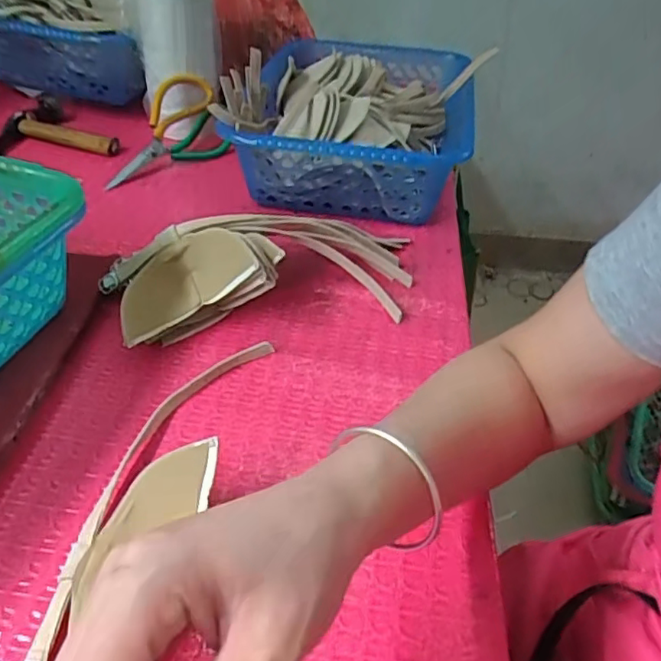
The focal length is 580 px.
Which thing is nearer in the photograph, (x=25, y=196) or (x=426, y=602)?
(x=426, y=602)

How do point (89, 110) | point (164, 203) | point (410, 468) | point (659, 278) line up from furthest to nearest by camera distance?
point (89, 110) > point (164, 203) > point (659, 278) > point (410, 468)

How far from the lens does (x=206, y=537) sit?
162 millimetres

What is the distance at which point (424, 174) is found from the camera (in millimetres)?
572

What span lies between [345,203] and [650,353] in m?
0.411

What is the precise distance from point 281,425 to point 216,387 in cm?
6.4

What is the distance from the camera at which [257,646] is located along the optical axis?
0.504 ft

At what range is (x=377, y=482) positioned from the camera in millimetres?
214

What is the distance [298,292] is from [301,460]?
0.605ft

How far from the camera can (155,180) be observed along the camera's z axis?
2.313 feet

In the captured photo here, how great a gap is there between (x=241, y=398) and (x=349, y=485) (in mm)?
246

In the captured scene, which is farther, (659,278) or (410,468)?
(659,278)

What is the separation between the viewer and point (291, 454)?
0.400 metres

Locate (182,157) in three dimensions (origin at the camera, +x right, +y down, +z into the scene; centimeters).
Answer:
(-18.4, -21.5, 72.8)

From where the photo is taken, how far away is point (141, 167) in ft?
2.289

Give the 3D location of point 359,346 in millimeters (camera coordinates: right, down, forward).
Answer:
(24, 14, 488)

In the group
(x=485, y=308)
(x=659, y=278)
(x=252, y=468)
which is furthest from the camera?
(x=485, y=308)

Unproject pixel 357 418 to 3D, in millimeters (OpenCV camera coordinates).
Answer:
(20, 64, 430)

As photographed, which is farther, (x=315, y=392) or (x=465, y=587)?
(x=315, y=392)

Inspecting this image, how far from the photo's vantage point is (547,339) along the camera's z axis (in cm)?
32.6

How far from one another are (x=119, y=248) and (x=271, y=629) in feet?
1.677

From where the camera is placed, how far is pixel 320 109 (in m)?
0.587

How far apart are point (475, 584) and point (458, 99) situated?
22.15 inches
